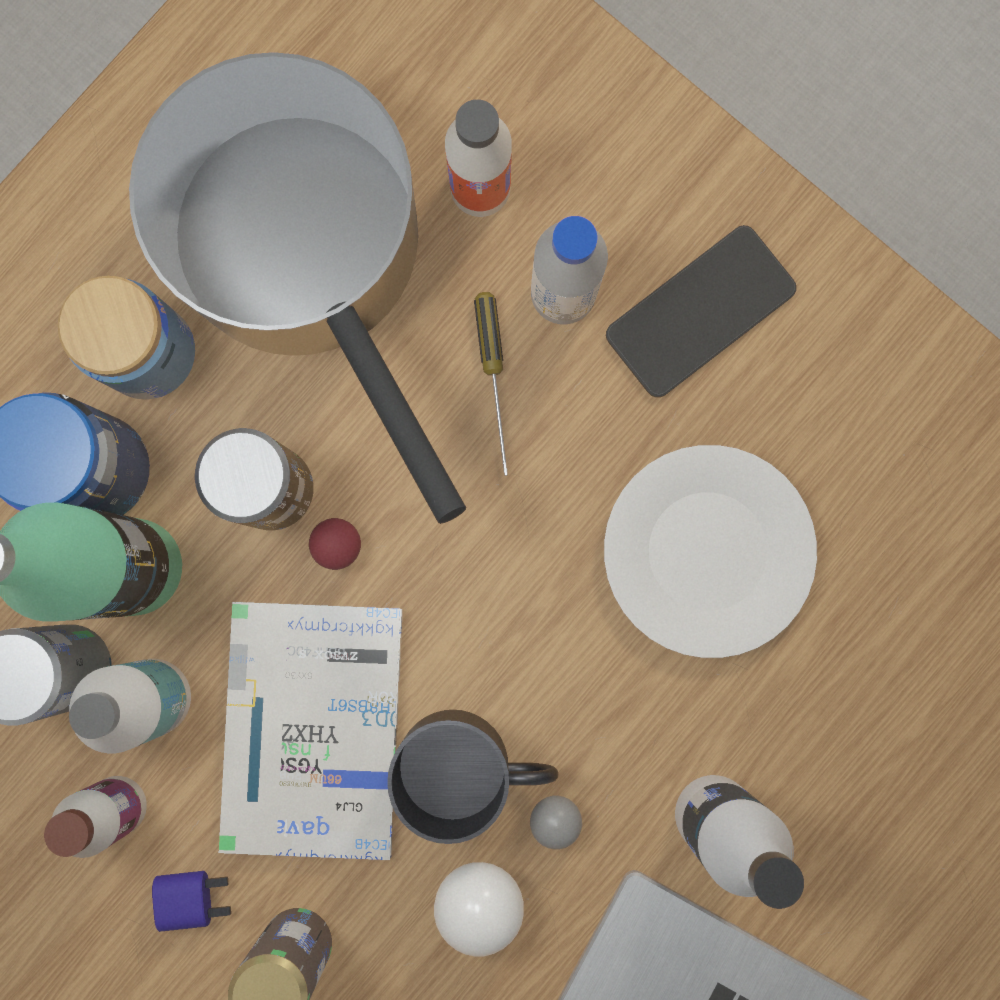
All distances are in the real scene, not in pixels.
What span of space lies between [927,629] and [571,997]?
1.288 feet

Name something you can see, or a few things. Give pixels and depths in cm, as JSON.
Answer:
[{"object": "can", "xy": [45, 669], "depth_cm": 87.3}]

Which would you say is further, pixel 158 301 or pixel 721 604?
pixel 721 604

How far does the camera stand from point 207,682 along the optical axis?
994 mm

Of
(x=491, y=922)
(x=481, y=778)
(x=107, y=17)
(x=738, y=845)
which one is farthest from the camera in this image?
(x=107, y=17)

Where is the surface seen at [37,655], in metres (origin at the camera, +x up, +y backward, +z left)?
(-0.106, -0.874, 0.316)

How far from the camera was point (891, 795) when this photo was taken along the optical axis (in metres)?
0.99

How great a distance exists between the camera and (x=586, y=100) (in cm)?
102.6

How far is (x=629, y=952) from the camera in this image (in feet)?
3.17

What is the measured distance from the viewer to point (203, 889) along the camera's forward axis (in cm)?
96.3

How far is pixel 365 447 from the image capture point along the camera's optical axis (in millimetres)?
1007

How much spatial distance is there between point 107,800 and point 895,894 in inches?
23.39

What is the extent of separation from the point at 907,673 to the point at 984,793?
0.11 meters

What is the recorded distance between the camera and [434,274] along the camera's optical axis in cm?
101.6

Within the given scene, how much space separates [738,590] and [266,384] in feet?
1.32

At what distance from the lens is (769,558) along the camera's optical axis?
995 millimetres

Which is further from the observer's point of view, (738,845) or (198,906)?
(198,906)

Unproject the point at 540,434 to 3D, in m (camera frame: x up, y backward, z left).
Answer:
(0.052, -1.007, -0.032)
